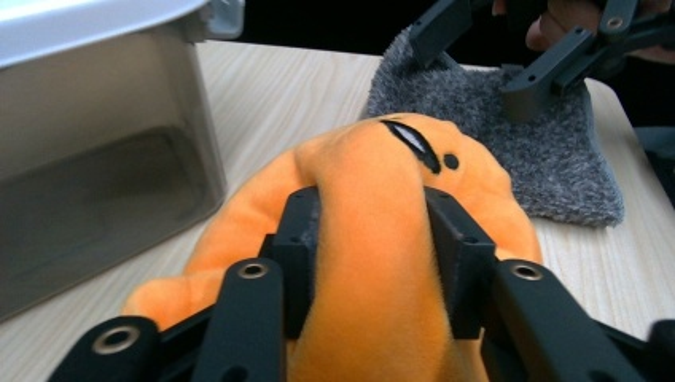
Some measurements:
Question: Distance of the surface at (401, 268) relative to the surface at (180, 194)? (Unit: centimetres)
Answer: Somewhere around 15.2 centimeters.

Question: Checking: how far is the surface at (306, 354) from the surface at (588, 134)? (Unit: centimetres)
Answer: 23.7 centimeters

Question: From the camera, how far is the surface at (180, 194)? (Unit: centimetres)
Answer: Around 19.0 centimeters.

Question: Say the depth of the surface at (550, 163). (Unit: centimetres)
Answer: About 21.6 centimeters from the camera.

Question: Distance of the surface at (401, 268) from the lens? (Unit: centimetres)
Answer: Roughly 7.7 centimeters from the viewpoint.

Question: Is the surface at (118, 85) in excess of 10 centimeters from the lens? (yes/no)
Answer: yes

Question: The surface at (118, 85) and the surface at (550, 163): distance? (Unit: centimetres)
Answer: About 23.6 centimeters apart.

